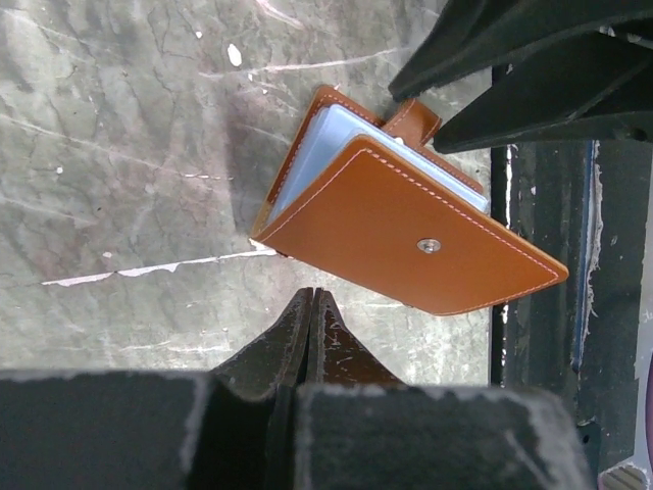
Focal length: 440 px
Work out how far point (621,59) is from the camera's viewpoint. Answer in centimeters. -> 15.5 centimeters
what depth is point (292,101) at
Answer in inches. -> 7.7 inches
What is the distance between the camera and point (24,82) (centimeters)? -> 16.0 centimeters
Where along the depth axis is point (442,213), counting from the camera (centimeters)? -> 15.0 centimeters
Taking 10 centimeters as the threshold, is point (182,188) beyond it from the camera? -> yes
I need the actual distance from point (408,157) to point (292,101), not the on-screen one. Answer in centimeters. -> 5.7 centimeters
